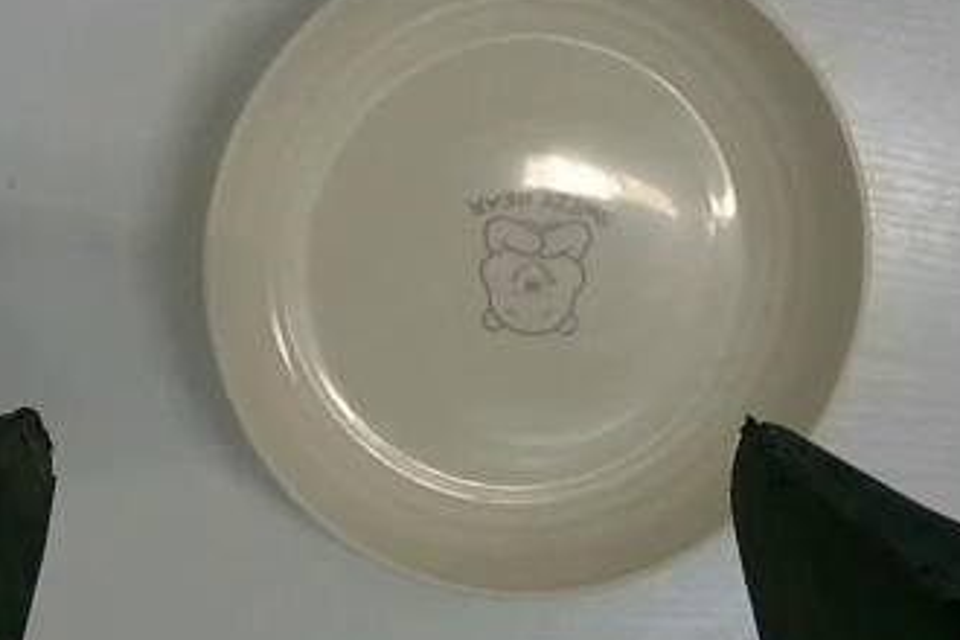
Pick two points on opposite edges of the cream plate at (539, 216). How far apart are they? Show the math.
Actual size ≈ 19.8 cm
Edge pixels: (307, 506), (754, 5)
Size in pixels = √((754 − 307)² + (506 − 5)²) = 671 px
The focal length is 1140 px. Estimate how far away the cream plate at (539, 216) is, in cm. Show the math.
Distance = focal length × actual size / size in pixels = 1140 × 19.8 / 671 = 33.6 cm
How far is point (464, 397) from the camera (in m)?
0.35
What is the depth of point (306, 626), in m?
0.36
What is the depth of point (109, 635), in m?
0.35
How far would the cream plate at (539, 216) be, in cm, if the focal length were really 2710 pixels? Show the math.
Distance = focal length × actual size / size in pixels = 2710 × 19.8 / 671 = 80.0 cm
